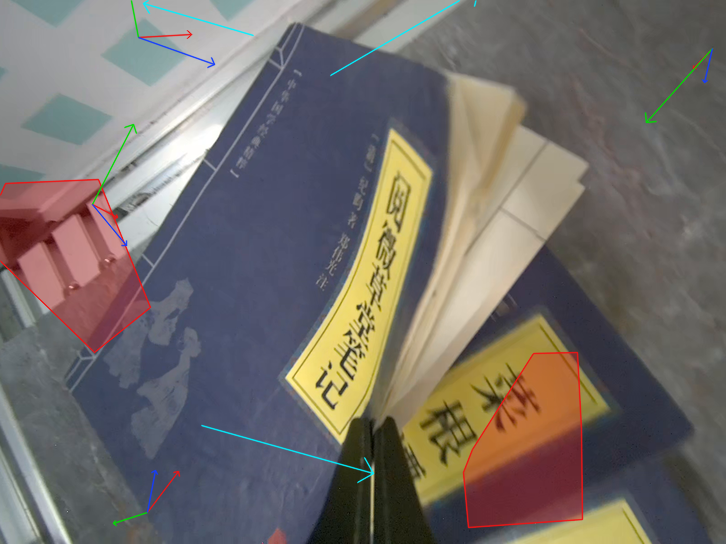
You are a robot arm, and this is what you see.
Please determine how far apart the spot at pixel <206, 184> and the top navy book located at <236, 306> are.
About 2.2 inches.
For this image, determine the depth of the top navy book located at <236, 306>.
About 5.3 inches.
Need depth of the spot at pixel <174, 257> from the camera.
About 5.8 inches.
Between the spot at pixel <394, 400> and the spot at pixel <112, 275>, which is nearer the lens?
The spot at pixel <394, 400>.
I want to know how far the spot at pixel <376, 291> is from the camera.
About 4.4 inches.
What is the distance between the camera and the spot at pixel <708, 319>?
About 4.5 inches.
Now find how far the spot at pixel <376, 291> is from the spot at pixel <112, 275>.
About 5.6 inches.
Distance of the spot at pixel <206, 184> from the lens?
About 5.7 inches.
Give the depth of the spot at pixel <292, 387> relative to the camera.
About 4.6 inches.
